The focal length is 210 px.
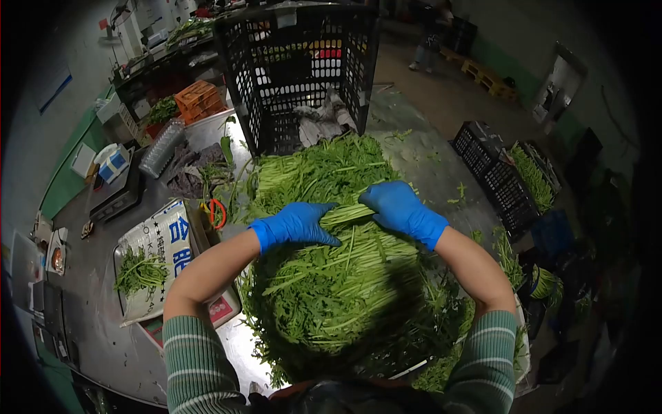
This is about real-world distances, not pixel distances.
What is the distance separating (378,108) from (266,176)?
24.29 inches

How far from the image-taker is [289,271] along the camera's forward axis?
15.67 inches

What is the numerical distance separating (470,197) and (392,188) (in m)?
0.509

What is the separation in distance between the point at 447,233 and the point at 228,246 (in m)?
0.316

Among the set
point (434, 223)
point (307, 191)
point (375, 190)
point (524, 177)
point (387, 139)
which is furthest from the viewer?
point (524, 177)

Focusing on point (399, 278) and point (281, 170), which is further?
point (281, 170)

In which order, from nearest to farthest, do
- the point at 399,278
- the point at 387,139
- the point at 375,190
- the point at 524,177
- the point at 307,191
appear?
1. the point at 375,190
2. the point at 399,278
3. the point at 307,191
4. the point at 387,139
5. the point at 524,177

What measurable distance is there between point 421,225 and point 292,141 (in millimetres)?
556

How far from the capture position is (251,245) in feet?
0.928

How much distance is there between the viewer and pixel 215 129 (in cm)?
78.0

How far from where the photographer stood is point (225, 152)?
71.3 centimetres

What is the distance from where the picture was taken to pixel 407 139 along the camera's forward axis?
74.4 centimetres

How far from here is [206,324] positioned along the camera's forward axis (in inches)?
8.05

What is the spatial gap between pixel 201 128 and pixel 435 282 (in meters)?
1.070

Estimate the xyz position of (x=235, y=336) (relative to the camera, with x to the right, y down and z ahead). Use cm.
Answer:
(-22.3, 31.4, 42.7)

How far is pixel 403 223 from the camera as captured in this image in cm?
31.3

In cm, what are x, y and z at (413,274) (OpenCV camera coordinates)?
(18.2, 13.2, 39.6)

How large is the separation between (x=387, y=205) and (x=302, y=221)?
138 mm

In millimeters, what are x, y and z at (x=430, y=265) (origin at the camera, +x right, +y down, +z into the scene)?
(289, 149, 512)

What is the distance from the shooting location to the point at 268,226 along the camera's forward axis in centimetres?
30.7

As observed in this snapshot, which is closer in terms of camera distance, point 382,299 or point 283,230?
point 283,230

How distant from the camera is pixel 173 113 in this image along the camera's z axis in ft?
5.408
